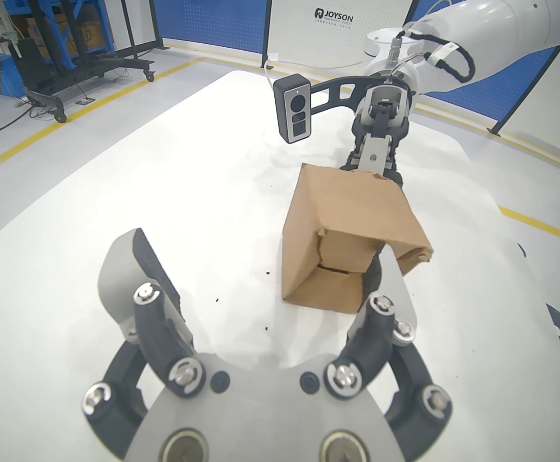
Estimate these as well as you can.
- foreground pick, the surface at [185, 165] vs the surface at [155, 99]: the surface at [185, 165]
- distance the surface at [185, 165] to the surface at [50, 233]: 0.156 m
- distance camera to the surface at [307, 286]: 0.151 m
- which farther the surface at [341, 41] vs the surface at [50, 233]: the surface at [341, 41]
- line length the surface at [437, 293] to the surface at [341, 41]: 2.978 m
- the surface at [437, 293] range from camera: 0.205 m
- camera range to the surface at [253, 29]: 2.306 m
